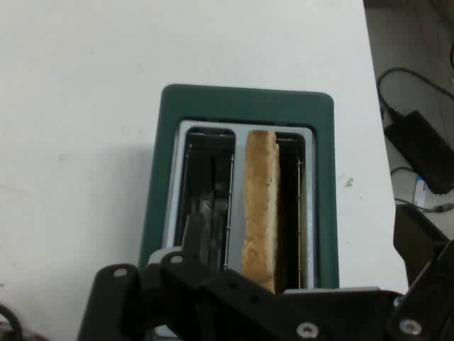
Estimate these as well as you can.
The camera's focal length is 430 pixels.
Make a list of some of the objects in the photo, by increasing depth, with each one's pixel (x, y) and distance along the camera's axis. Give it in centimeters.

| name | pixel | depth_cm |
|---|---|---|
| bread slice | [262, 167] | 26.1 |
| black power adapter | [430, 156] | 106.5 |

